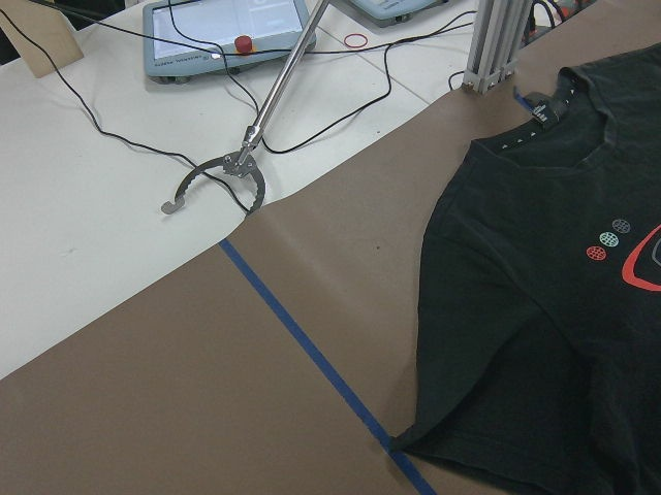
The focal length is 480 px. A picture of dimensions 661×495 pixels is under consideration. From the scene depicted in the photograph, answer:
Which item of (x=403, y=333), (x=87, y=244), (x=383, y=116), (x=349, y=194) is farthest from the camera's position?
(x=383, y=116)

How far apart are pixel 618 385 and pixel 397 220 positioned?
0.827 ft

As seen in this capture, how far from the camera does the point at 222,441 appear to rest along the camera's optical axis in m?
0.404

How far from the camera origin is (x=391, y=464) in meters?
0.387

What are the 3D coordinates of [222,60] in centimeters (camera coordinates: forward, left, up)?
(80.3, 18.1, 31.8)

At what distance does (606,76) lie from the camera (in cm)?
60.8

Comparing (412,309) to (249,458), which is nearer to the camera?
(249,458)

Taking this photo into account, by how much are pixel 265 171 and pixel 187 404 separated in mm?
378

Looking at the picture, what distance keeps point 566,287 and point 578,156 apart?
0.570 ft

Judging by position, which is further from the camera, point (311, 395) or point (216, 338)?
point (216, 338)

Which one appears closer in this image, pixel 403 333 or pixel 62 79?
pixel 403 333

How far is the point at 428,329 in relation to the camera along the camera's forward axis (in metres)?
0.447

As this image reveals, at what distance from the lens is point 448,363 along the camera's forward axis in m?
0.424

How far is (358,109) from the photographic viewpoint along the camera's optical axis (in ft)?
2.515

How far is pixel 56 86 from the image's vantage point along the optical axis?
846 mm

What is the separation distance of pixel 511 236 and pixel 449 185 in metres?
0.088

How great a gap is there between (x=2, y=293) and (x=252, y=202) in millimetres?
340

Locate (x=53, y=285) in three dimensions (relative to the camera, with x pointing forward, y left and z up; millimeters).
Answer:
(618, 358, -45)

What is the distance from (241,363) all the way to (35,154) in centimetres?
55.7

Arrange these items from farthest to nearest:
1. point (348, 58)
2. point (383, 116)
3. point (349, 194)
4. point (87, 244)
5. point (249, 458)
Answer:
point (348, 58) → point (383, 116) → point (87, 244) → point (349, 194) → point (249, 458)

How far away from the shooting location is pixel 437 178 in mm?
545

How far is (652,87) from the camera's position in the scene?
0.594 meters

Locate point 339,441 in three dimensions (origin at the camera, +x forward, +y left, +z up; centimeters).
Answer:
(39.9, -0.7, -15.9)
